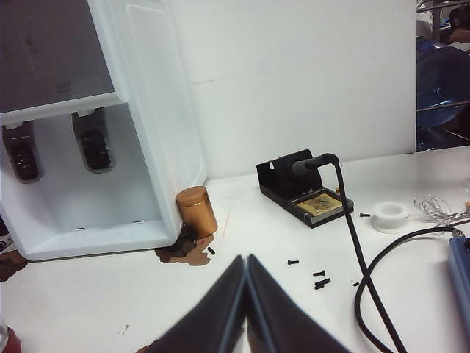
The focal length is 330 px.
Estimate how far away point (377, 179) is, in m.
0.57
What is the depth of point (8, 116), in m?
0.40
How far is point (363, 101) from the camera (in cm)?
62.2
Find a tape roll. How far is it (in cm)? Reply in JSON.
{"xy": [391, 215], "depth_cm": 44.4}
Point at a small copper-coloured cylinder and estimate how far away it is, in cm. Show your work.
Position in the image: (193, 201)
Endpoints: (189, 188), (204, 237)
Apparent span = √((204 − 189)² + (237 − 188)²) = 51 px
Actual span ≈ 7.5 cm
Distance = focal length × actual span ÷ apparent span = 330 × 7.5 ÷ 51 = 48.5 cm
